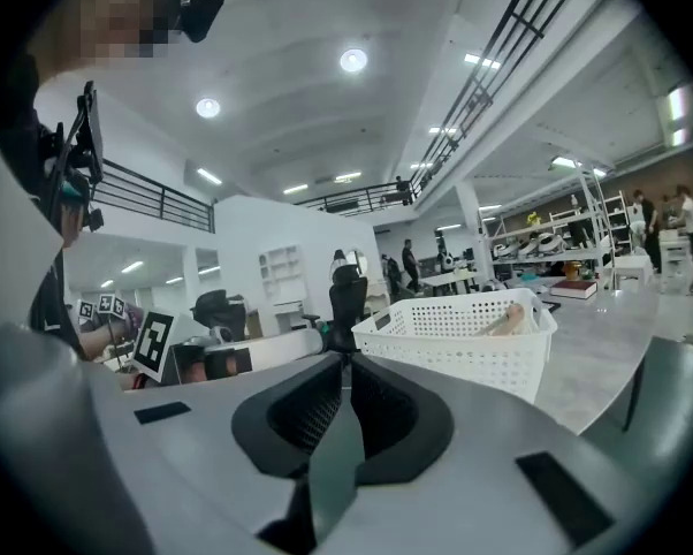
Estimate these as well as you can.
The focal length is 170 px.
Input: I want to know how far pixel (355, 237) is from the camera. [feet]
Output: 12.0 feet
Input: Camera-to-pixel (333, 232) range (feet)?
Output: 12.0 feet
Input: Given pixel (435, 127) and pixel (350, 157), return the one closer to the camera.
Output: pixel (435, 127)
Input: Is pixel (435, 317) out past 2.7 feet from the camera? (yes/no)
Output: no
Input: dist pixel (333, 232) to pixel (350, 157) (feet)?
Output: 14.0 feet
